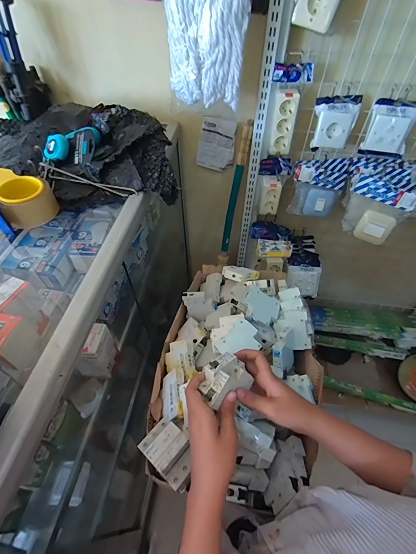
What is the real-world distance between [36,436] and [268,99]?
0.849m

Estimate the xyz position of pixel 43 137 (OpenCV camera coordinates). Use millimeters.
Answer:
(-391, -332, 660)

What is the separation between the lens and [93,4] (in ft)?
2.245

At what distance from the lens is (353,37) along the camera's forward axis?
0.657 meters

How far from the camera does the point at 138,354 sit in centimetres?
103.2

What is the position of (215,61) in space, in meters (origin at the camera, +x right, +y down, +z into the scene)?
(0.017, -0.482, 0.620)

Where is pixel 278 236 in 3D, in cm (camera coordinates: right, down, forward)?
(24.4, -14.0, 96.9)

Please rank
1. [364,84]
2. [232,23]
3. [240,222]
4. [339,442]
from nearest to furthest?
1. [339,442]
2. [232,23]
3. [364,84]
4. [240,222]

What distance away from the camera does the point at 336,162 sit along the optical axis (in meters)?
0.821

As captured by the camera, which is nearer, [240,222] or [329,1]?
[329,1]

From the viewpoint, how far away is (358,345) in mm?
1294

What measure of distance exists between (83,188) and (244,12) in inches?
19.04

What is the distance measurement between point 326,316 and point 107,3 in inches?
54.70

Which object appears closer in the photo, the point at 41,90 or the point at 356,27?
the point at 356,27

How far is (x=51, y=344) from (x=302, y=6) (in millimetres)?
817

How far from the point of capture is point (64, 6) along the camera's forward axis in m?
0.704

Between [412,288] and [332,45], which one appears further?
[412,288]

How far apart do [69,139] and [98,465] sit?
34.59 inches

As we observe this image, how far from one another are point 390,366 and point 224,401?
1.299 m

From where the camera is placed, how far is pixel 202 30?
58.9cm

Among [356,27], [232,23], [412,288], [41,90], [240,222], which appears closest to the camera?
[232,23]

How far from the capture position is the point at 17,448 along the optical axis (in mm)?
300

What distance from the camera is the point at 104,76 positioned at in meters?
0.831
